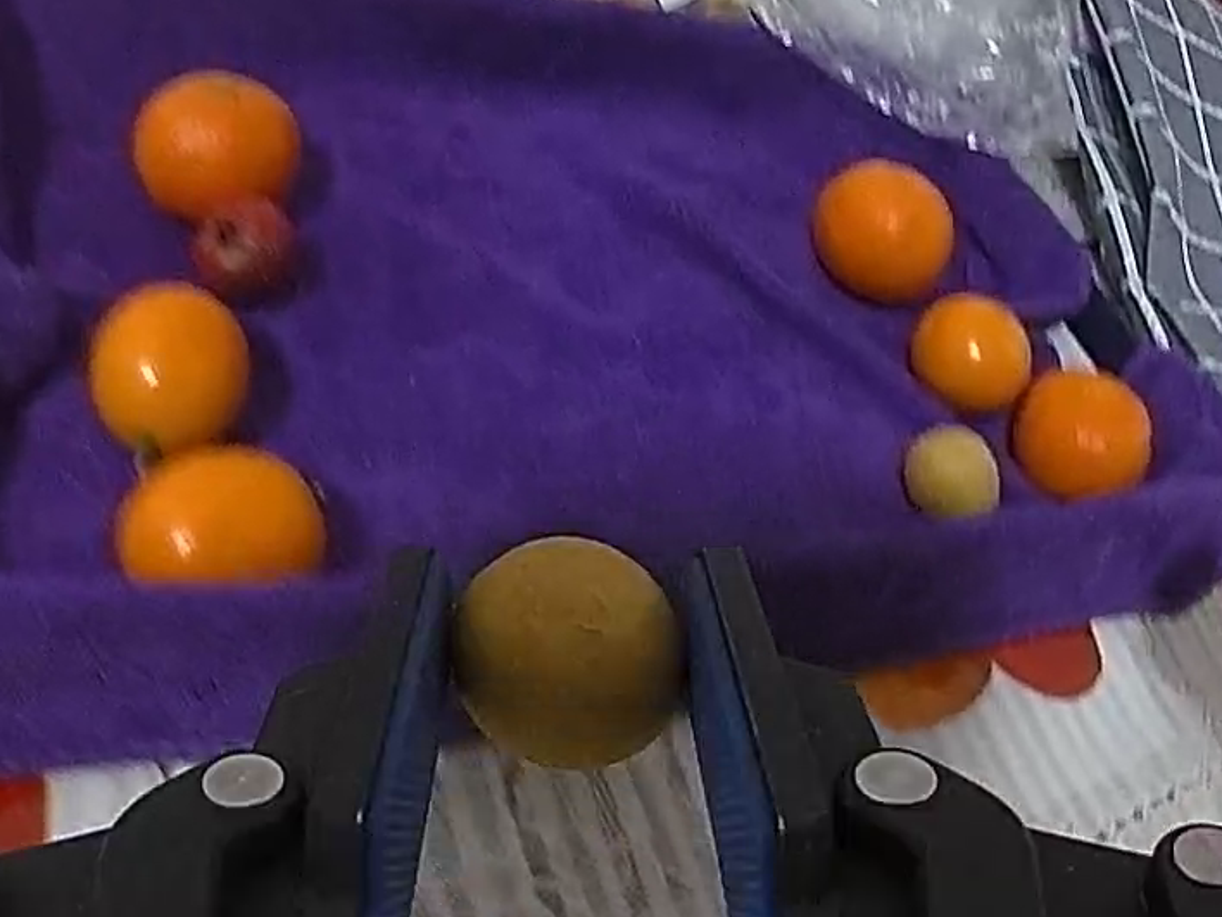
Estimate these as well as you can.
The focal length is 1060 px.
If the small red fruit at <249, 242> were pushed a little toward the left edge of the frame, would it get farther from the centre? Yes.
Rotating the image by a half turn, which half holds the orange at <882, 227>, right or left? Left.
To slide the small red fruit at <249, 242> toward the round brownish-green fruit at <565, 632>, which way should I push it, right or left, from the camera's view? Right.
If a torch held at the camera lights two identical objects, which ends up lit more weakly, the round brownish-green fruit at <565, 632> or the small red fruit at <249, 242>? The small red fruit.
